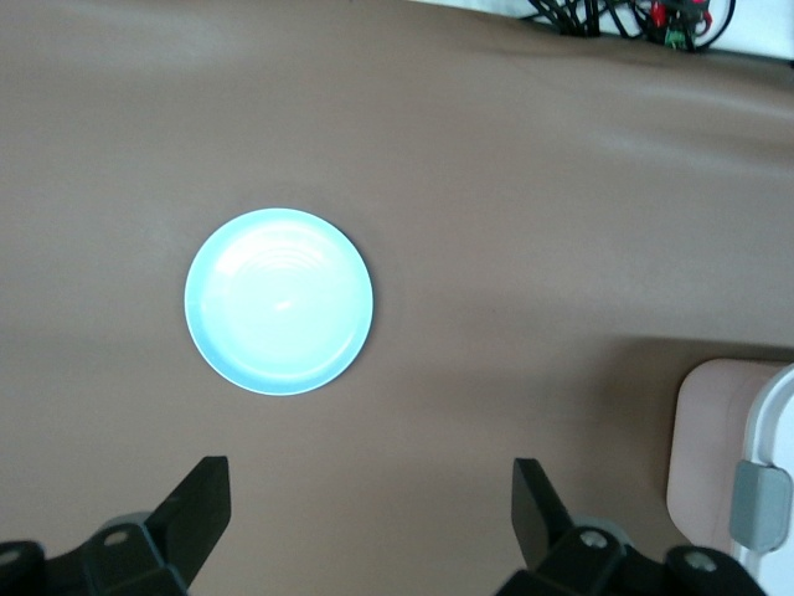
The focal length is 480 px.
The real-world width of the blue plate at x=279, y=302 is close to 0.186 m.
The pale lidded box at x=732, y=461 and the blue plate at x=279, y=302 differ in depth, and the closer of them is the pale lidded box.
